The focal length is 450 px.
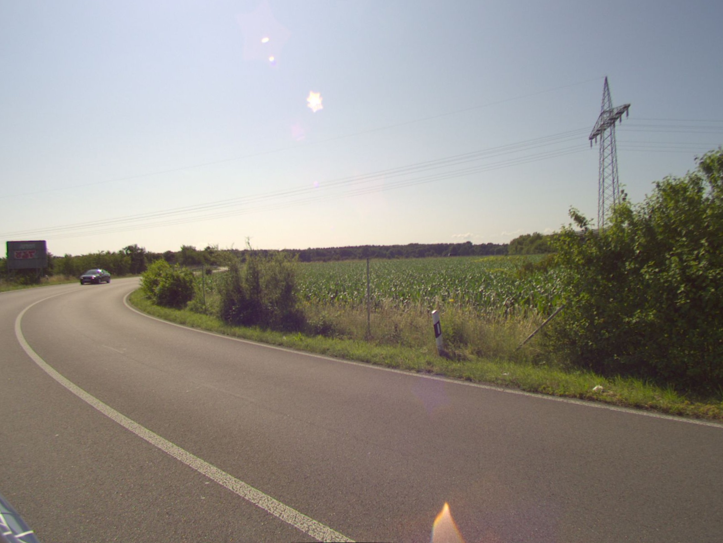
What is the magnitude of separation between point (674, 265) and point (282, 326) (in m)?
9.06

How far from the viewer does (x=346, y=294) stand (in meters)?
17.1

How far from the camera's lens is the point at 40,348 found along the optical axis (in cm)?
961

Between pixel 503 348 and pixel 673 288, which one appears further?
pixel 503 348

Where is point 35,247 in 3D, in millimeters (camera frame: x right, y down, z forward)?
(-32395, -2302, 43584)

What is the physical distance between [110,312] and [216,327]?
869 cm

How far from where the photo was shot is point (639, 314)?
22.0 feet

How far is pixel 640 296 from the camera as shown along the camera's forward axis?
22.8 feet

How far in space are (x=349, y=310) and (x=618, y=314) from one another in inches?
323

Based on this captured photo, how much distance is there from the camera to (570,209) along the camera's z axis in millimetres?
7330

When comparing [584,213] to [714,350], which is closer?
[714,350]

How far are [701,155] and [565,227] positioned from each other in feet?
6.44

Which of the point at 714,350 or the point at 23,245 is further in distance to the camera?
the point at 23,245

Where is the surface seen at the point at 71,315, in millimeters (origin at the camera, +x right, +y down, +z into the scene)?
(-11615, 1688, 17617)

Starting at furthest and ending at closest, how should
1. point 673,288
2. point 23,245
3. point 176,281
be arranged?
point 23,245 > point 176,281 > point 673,288

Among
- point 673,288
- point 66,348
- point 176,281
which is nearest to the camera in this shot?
point 673,288

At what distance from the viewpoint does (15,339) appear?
10954 mm

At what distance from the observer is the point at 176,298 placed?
20.7 meters

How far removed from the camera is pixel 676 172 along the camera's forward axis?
6183 millimetres

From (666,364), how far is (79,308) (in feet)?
74.8

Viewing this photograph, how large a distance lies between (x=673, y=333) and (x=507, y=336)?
263cm

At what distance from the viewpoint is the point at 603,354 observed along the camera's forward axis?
7.35m

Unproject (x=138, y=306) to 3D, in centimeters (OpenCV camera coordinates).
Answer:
(-1081, 165, 2137)
